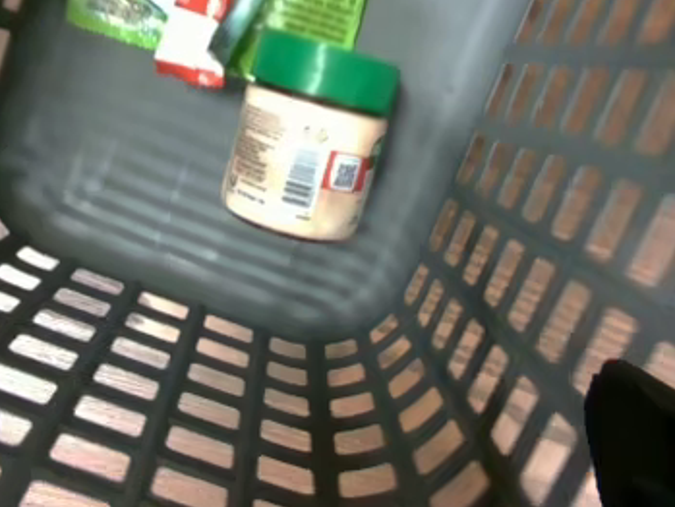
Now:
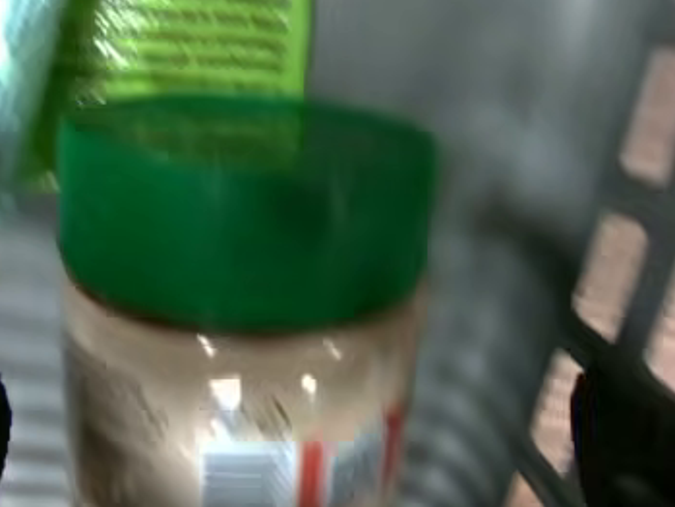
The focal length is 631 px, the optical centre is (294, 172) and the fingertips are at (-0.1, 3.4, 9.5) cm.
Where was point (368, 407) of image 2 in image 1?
[358, 146]
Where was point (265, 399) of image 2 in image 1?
[322, 129]
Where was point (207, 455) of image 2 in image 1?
[297, 148]
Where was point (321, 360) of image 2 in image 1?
[344, 119]
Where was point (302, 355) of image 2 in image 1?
[338, 115]
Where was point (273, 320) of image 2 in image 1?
[331, 99]
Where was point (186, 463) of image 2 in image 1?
[289, 149]
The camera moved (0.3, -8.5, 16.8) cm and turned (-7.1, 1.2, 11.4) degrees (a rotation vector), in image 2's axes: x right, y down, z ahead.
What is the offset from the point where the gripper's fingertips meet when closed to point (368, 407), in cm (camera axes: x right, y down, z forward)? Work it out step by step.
Match in image 1: (358, 146)
Lens distortion: small
With the camera's turn undone = (358, 146) rotated by (7.1, -1.2, -11.4) degrees = (331, 56)
Disparity in y = 56 − 407 = -351 px
Pixels from centre = 56 − 172 = -116 px
Depth = (focal length × move down − pixels from centre × move ahead) ÷ disparity = (631 × (-8.5) − (-116) × 16.8) ÷ (-351) = (-5363.5 − (-1948.8)) ÷ (-351) = -3414.7 ÷ (-351) = 9.7 cm
Right of the camera = (x − centre x) × depth ÷ focal length = (368 − 294) × 9.7 ÷ 631 = 1.1 cm
Down from the camera = (y − centre y) × depth ÷ focal length = (407 − 172) × 9.7 ÷ 631 = 3.6 cm
Offset = (right, down, depth) − fingertips = (1.1, 3.6, 9.7) − (-0.1, 3.4, 9.5) = (1.2, 0.2, 0.2) cm
Between the fingers? yes
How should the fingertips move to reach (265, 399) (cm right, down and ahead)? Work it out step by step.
Match in image 1: (322, 129)
Lens distortion: small
With the camera's turn undone = (322, 129) rotated by (7.1, -1.2, -11.4) degrees = (292, 46)
Disparity in y = 46 − 399 = -353 px
Pixels from centre = 46 − 172 = -126 px
Depth = (focal length × move down − pixels from centre × move ahead) ÷ disparity = (631 × (-8.5) − (-126) × 16.8) ÷ (-353) = (-5363.5 − (-2116.8)) ÷ (-353) = -3246.7 ÷ (-353) = 9.2 cm
Right of the camera = (x − centre x) × depth ÷ focal length = (265 − 294) × 9.2 ÷ 631 = -0.4 cm
Down from the camera = (y − centre y) × depth ÷ focal length = (399 − 172) × 9.2 ÷ 631 = 3.3 cm
Offset = (right, down, depth) − fingertips = (-0.4, 3.3, 9.2) − (-0.1, 3.4, 9.5) = (-0.3, -0.1, -0.3) cm
Between the fingers? yes
